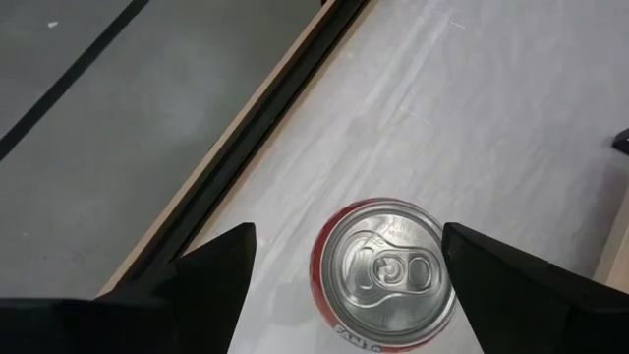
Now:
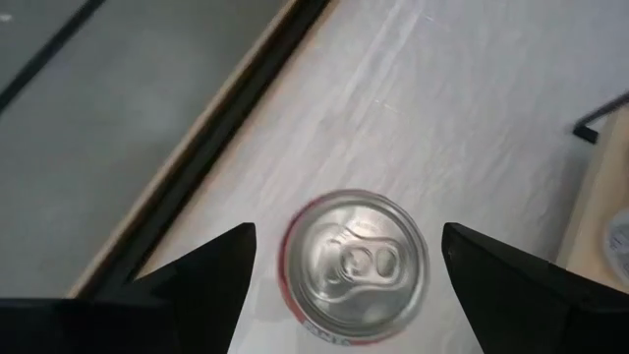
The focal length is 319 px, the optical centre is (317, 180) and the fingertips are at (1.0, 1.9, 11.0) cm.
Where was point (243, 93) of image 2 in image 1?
[276, 98]
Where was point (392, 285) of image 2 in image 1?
[424, 293]
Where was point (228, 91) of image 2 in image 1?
[262, 96]
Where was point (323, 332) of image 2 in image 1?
[354, 337]
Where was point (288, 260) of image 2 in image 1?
[321, 264]
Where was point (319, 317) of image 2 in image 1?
[351, 321]
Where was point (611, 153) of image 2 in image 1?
out of view
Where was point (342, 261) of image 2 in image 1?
[374, 267]
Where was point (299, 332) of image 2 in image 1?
[318, 337]
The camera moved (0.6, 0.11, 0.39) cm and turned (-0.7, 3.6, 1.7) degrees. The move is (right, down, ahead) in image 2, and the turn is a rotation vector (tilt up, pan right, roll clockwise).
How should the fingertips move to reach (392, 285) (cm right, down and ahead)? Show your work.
Match in image 1: (424, 293)
Lens distortion: small
With the camera's turn undone = (424, 293) rotated by (0.7, -3.6, -1.7) degrees = (405, 284)
Parallax in x = 405 − 392 = 13 px
Pixels from centre = 405 − 317 = 88 px
Depth = (focal length × move right − pixels from centre × move ahead) ÷ parallax = (319 × 0.6 − 88 × 0.39) ÷ 13 = (191.4 − 34.32) ÷ 13 = 157.08 ÷ 13 = 12.1 cm
Right of the camera = (x − centre x) × depth ÷ focal length = (392 − 317) × 12.1 ÷ 319 = 2.8 cm
Down from the camera = (y − centre y) × depth ÷ focal length = (285 − 180) × 12.1 ÷ 319 = 4.0 cm
Offset = (right, down, depth) − fingertips = (2.8, 4.0, 12.1) − (1.0, 1.9, 11.0) = (1.8, 2.1, 1.1) cm
Would closing now pinch that exact spot? no
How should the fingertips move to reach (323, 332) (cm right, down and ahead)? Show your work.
Match in image 1: (354, 337)
Lens distortion: small
With the camera's turn undone = (354, 337) rotated by (0.7, -3.6, -1.7) degrees = (338, 330)
Parallax in x = 338 − 323 = 15 px
Pixels from centre = 338 − 317 = 21 px
Depth = (focal length × move right − pixels from centre × move ahead) ÷ parallax = (319 × 0.6 − 21 × 0.39) ÷ 15 = (191.4 − 8.19) ÷ 15 = 183.21 ÷ 15 = 12.2 cm
Right of the camera = (x − centre x) × depth ÷ focal length = (323 − 317) × 12.2 ÷ 319 = 0.2 cm
Down from the camera = (y − centre y) × depth ÷ focal length = (332 − 180) × 12.2 ÷ 319 = 5.8 cm
Offset = (right, down, depth) − fingertips = (0.2, 5.8, 12.2) − (1.0, 1.9, 11.0) = (-0.8, 3.9, 1.2) cm
Would closing now pinch that exact spot? no
